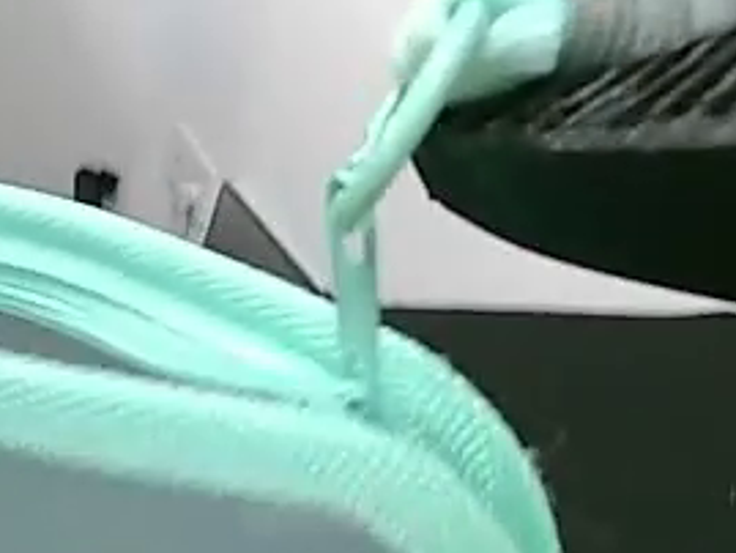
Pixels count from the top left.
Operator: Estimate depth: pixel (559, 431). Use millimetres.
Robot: 576
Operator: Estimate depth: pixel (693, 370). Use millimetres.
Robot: 666
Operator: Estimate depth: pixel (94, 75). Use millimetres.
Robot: 1703
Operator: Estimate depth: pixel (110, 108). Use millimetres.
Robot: 1690
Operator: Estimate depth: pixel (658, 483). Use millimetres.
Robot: 565
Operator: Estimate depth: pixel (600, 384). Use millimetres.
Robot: 625
